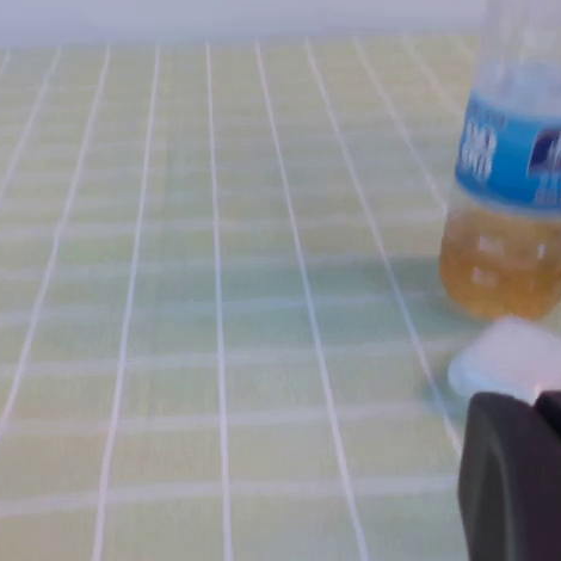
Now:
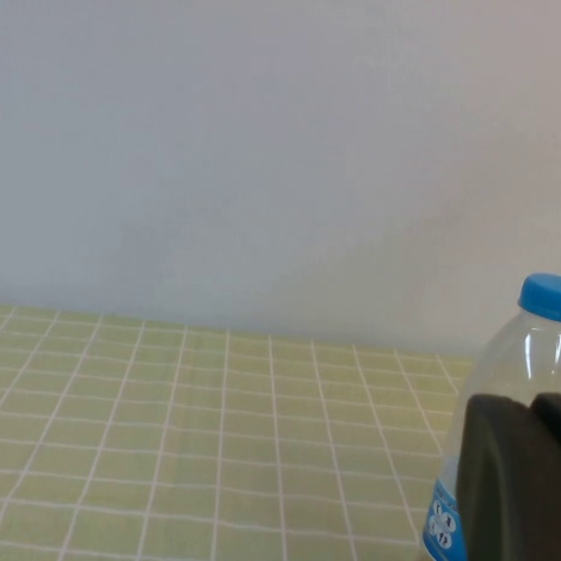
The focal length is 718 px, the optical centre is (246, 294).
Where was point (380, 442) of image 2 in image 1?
[393, 125]
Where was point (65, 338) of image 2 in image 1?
[19, 82]
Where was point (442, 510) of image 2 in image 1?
[478, 128]
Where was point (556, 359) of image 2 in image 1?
out of view
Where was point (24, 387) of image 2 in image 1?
out of view
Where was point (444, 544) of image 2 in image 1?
[483, 175]
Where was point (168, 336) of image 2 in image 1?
[138, 63]
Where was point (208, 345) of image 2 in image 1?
[184, 65]
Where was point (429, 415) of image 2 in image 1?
[447, 92]
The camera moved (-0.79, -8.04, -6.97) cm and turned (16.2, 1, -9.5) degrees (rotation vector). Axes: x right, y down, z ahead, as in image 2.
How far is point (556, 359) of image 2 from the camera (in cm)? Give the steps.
Same point in image 1: out of view, so can't triangulate
Depth ≈ 35.3 cm
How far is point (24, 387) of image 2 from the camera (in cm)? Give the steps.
Same point in image 1: out of view, so can't triangulate
Depth ≈ 65.3 cm
